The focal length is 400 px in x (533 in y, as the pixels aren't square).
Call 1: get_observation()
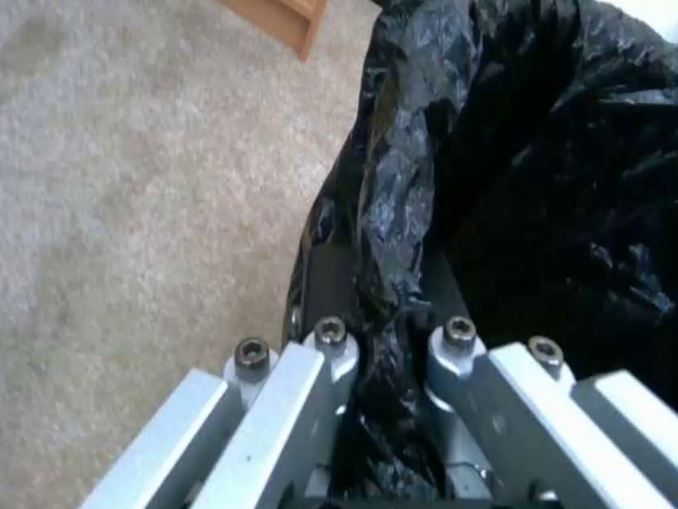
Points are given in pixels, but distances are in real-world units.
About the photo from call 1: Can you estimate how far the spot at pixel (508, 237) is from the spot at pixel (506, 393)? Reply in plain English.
It comes to 6.3 inches.

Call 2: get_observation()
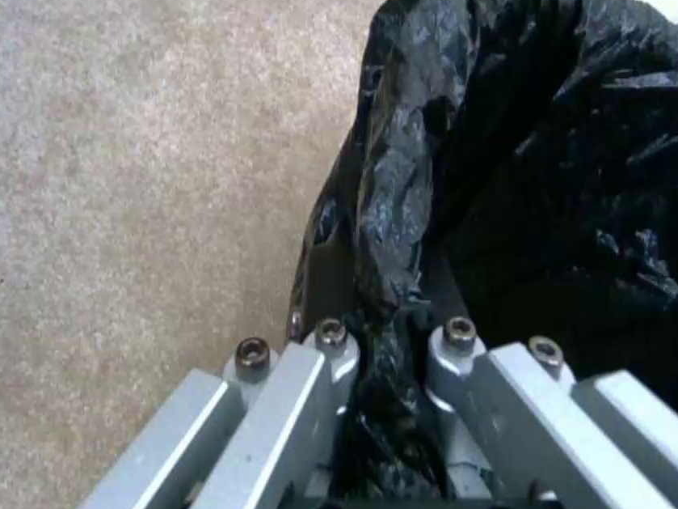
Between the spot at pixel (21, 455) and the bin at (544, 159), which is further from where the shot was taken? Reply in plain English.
My answer is the spot at pixel (21, 455).

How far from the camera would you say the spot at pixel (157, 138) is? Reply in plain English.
Estimated at 13.9 inches.

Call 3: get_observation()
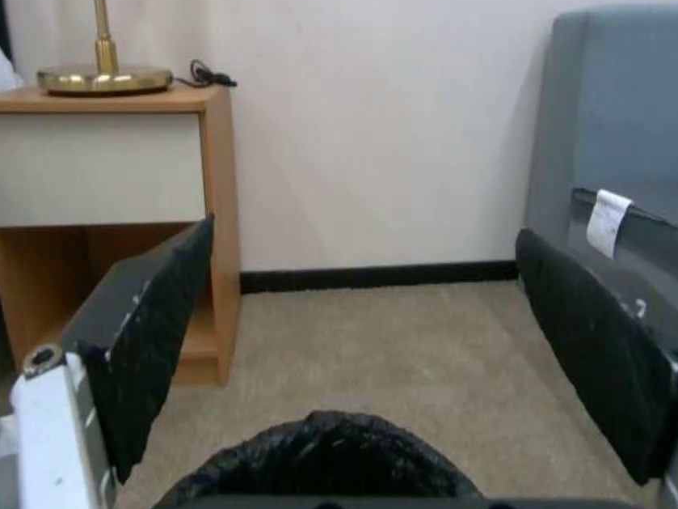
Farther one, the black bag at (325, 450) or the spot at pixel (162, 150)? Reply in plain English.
The spot at pixel (162, 150).

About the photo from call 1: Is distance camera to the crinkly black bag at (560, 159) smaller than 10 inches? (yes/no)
Yes

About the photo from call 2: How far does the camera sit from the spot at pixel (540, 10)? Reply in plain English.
The camera is 5.9 inches from the spot at pixel (540, 10).

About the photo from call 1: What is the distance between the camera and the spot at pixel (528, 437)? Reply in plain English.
Roughly 2.7 inches.

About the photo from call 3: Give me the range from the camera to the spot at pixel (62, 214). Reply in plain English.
The camera is 26.8 inches from the spot at pixel (62, 214).

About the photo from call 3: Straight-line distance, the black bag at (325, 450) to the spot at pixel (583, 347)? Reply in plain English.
I'd say 10.7 inches.

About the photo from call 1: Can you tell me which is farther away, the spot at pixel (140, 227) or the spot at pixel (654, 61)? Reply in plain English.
The spot at pixel (140, 227), by depth.

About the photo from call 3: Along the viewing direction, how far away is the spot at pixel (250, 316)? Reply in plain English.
I'd estimate 40.1 inches.

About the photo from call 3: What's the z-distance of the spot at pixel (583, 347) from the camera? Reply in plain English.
Estimated at 4.2 inches.

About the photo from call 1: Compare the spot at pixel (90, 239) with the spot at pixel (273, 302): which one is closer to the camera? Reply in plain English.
That's the spot at pixel (90, 239).

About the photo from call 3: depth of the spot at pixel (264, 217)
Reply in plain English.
Looks like 42.0 inches.

